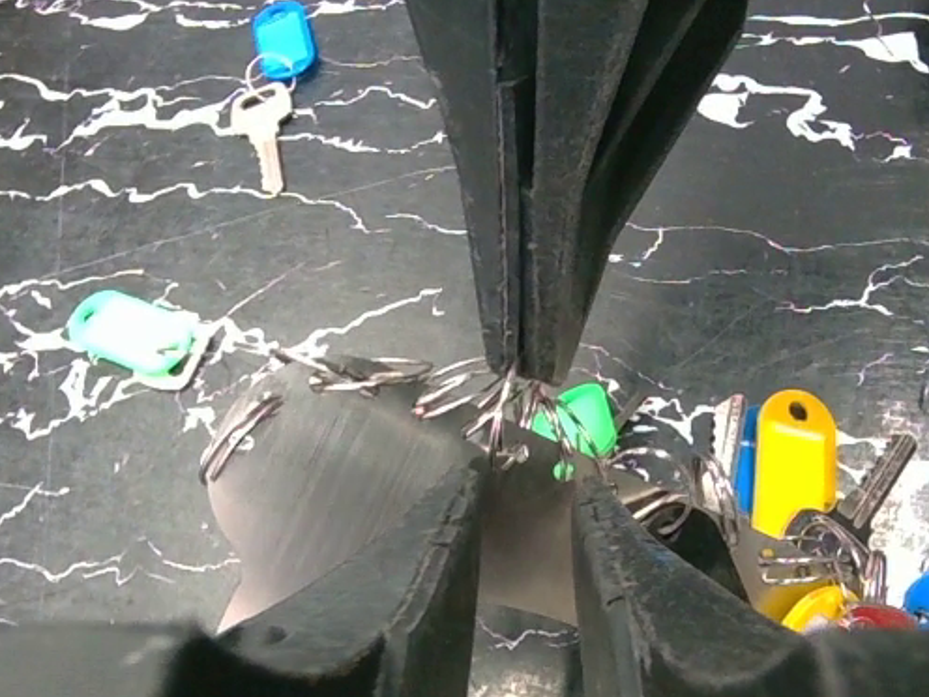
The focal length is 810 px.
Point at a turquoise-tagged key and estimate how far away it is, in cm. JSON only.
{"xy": [128, 332], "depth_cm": 26.6}
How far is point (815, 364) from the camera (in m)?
0.228
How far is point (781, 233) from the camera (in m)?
0.249
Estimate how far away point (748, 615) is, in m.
0.082
